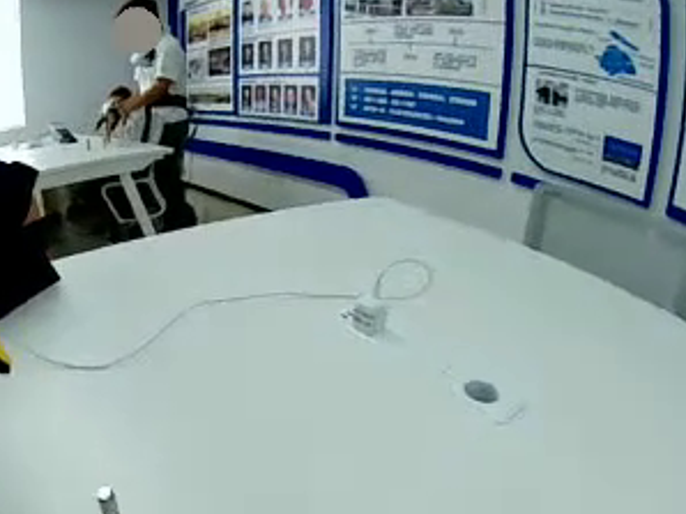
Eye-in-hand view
Operator: camera to point (12, 144) distance pls
a. 1811 millimetres
b. 3595 millimetres
Robot: b.
Operator: is point (470, 257) more distant from the lens than point (134, 501)
a. Yes
b. No
Robot: a.
Operator: Estimate the distance between the camera and point (459, 233).
a. 3711 millimetres
b. 2460 millimetres
c. 1080 millimetres
d. 1630 millimetres
Robot: c.
